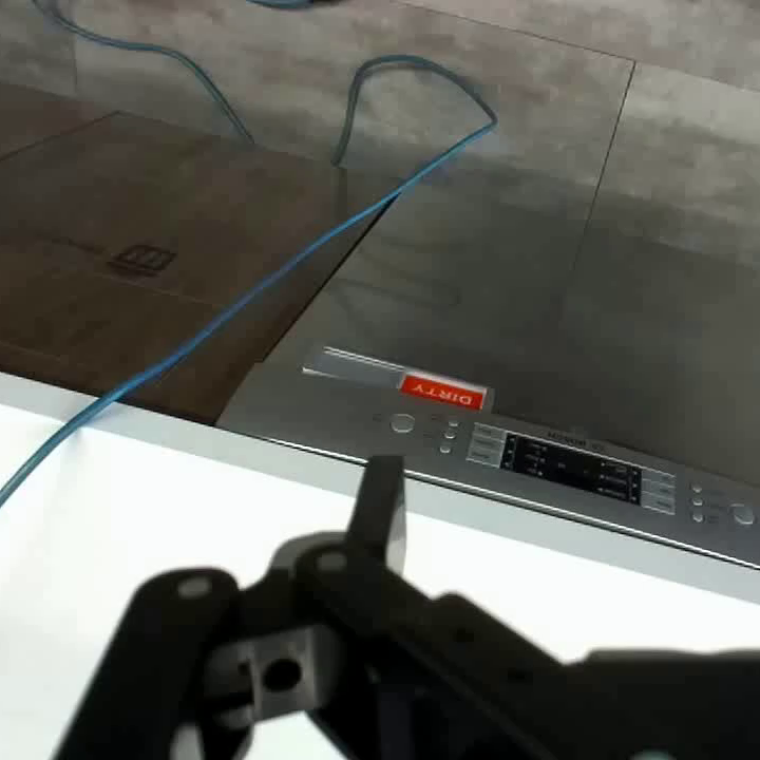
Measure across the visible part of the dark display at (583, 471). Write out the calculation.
True size ≈ 11.8 cm
Opposite edges: (504, 450), (639, 486)
Size in pixels = √((639 - 504)² + (486 - 450)²) = 140 px
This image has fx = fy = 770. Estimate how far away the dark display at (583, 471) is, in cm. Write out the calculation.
Distance from the camera = focal length · true size / size in pixels = 770 · 11.8 / 140 = 64.9 cm
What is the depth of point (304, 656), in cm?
11.4
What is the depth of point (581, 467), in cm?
65.8
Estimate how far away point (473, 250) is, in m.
1.04
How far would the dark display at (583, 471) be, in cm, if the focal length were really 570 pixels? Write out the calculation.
Distance from the camera = focal length · true size / size in pixels = 570 · 11.8 / 140 = 48.0 cm
